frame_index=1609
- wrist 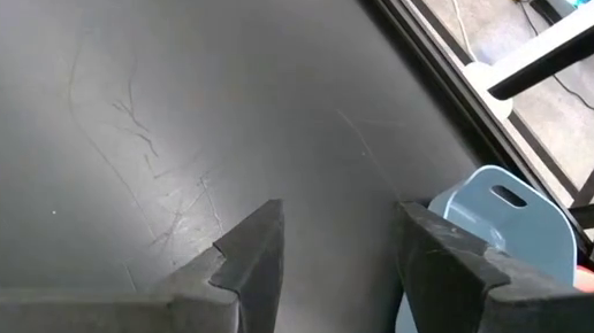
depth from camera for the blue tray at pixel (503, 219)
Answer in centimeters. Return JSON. {"value_cm": 32.0}
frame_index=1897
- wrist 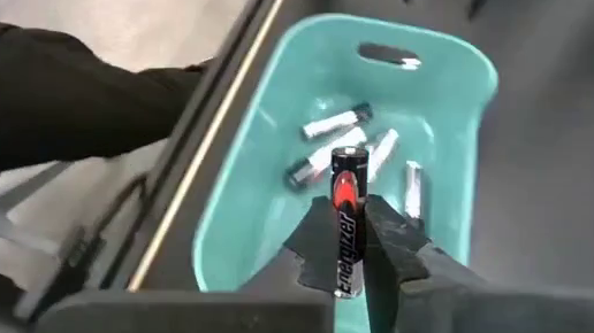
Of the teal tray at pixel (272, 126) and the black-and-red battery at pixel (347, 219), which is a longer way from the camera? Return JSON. {"value": "teal tray"}
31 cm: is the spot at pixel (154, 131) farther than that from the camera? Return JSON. {"value": true}
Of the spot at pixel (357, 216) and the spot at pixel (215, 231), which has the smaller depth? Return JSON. {"value": "spot at pixel (357, 216)"}
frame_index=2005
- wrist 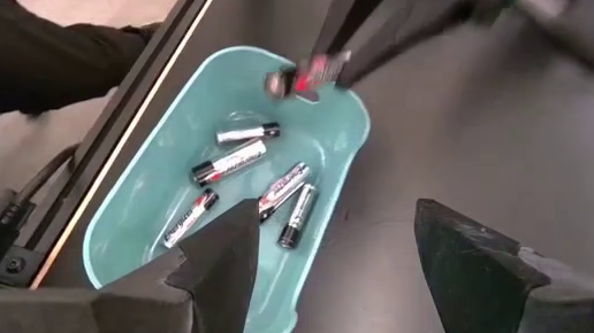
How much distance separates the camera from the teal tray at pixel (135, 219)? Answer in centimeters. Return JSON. {"value_cm": 19.3}
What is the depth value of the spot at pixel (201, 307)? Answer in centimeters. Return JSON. {"value_cm": 6.3}
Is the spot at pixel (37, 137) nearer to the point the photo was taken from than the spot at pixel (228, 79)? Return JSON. {"value": false}
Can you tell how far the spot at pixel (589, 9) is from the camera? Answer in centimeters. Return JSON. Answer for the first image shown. {"value_cm": 130.1}
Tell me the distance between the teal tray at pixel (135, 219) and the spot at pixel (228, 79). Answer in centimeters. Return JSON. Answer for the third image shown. {"value_cm": 10.6}
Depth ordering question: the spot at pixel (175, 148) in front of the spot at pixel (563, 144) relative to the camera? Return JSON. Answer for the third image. {"value": true}
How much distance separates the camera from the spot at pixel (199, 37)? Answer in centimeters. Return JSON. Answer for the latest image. {"value_cm": 29.6}
